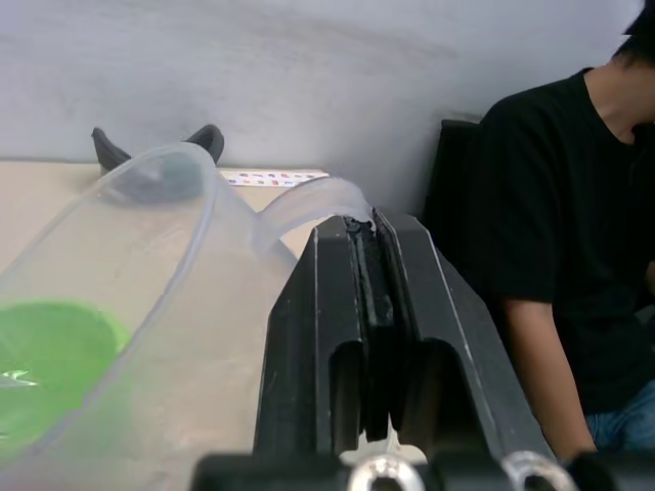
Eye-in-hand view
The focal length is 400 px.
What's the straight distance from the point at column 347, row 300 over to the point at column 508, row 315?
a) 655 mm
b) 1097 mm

a

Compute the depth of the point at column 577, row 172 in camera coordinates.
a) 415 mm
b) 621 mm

b

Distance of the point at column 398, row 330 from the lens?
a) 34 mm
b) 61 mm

b

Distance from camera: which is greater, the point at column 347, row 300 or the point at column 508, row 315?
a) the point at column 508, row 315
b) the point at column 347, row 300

a

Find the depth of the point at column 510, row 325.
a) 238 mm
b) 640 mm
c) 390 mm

b

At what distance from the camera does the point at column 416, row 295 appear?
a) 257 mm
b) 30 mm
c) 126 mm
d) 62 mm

d

